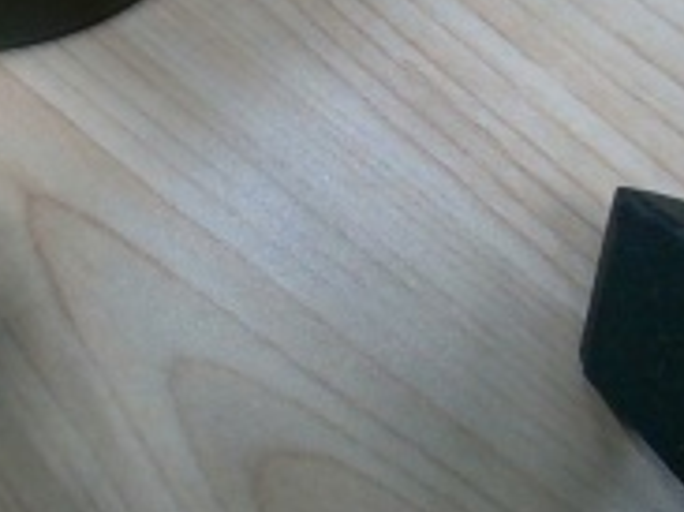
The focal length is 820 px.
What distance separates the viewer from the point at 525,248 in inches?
4.48

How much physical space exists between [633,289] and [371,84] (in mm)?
49

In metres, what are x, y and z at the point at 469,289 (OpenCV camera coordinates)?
(0.016, 0.004, 0.110)

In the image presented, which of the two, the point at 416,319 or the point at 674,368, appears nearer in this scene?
the point at 674,368

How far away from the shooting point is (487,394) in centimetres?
10.5

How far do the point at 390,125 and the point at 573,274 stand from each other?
3.2cm

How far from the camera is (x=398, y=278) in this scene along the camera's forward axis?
10.9 cm

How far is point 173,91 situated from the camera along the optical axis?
0.116m

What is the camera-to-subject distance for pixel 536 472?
4.01 inches

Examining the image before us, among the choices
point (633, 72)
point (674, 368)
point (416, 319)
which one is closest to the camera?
point (674, 368)

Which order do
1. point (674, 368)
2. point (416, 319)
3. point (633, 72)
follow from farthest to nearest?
point (633, 72)
point (416, 319)
point (674, 368)

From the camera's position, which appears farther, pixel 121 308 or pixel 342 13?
pixel 342 13

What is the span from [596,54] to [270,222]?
0.058 m

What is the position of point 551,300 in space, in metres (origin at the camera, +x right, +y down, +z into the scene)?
(0.026, 0.005, 0.111)

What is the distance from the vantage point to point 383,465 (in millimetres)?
99

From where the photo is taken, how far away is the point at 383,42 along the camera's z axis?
12.5cm

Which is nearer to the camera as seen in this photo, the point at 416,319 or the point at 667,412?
the point at 667,412

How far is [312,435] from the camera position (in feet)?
0.325

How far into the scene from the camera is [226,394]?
99 mm

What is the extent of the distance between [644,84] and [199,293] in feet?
0.242

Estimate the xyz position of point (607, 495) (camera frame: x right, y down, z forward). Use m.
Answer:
(0.030, 0.027, 0.102)

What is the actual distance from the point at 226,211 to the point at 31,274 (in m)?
0.027
